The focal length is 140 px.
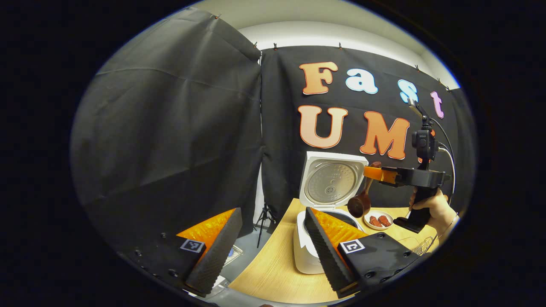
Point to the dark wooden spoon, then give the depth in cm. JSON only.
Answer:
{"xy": [359, 204], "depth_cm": 29.5}

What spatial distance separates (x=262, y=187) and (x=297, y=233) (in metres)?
0.759

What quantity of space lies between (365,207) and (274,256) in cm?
37.9

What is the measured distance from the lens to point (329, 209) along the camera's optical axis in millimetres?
498

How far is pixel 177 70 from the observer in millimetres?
308

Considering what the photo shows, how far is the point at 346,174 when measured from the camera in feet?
1.438

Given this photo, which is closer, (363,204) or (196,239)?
(196,239)

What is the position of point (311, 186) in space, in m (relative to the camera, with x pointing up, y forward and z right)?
(-0.134, 0.475, 0.140)

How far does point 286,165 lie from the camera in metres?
1.038

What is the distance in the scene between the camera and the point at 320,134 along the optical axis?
865 millimetres

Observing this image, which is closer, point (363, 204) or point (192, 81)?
point (363, 204)

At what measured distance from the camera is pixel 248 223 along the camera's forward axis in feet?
3.765

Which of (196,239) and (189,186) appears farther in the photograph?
(189,186)

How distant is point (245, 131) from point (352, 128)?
69.5cm

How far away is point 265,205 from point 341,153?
845mm

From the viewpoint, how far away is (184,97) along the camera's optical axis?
0.384 m

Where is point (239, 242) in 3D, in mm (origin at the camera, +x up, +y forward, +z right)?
(-1078, 1151, -362)

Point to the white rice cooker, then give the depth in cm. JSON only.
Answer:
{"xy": [305, 256], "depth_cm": 26.0}

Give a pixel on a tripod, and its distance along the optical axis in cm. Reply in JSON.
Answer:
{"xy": [264, 217], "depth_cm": 123.4}

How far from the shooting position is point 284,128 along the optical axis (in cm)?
98.2

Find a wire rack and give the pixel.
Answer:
(422, 245)
